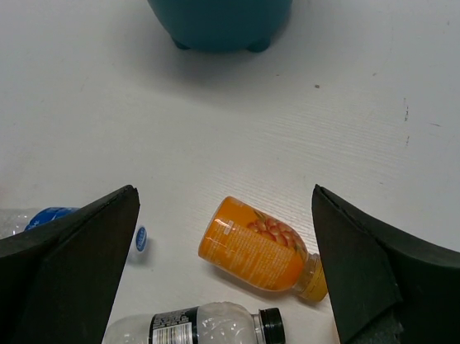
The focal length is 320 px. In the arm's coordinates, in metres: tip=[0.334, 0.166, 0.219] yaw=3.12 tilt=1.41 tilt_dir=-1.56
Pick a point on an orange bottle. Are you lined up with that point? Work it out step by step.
Orange bottle: pixel (248, 243)
Going straight down, the gripper lands at: (259, 261)
Gap right in the picture ≈ -0.009 m
Gap up in the picture ≈ 0.014 m
Picture right, in the arm's axes = (cos(yaw), sin(yaw)) = (cos(3.12), sin(3.12)) = (-1.000, 0.022)
Picture up, in the arm's axes = (-sin(yaw), cos(yaw)) = (-0.022, -1.000)
Move = gap right * picture right + gap up * picture up = -0.009 * (-1.000, 0.022) + 0.014 * (-0.022, -1.000) = (0.009, -0.014) m
New position = tip + move = (0.334, 0.166) + (0.009, -0.014) = (0.343, 0.152) m
Length of the move = sqrt(0.009^2 + (-0.014)^2) = 0.017 m
Lined up (within 0.02 m)? 0.017 < 0.02, so yes
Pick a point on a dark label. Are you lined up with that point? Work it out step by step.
Dark label: pixel (173, 328)
Going straight down, the gripper lands at: (259, 261)
Gap right in the picture ≈ -0.075 m
Gap up in the picture ≈ -0.050 m
Picture right, in the arm's axes = (cos(yaw), sin(yaw)) = (cos(3.12), sin(3.12)) = (-1.000, 0.022)
Picture up, in the arm's axes = (-sin(yaw), cos(yaw)) = (-0.022, -1.000)
Move = gap right * picture right + gap up * picture up = -0.075 * (-1.000, 0.022) + (-0.050) * (-0.022, -1.000) = (0.076, 0.048) m
New position = tip + move = (0.334, 0.166) + (0.076, 0.048) = (0.410, 0.214) m
Length of the move = sqrt(0.076^2 + 0.048^2) = 0.090 m
Lined up (within 0.02 m)? 0.090 >= 0.02, so no
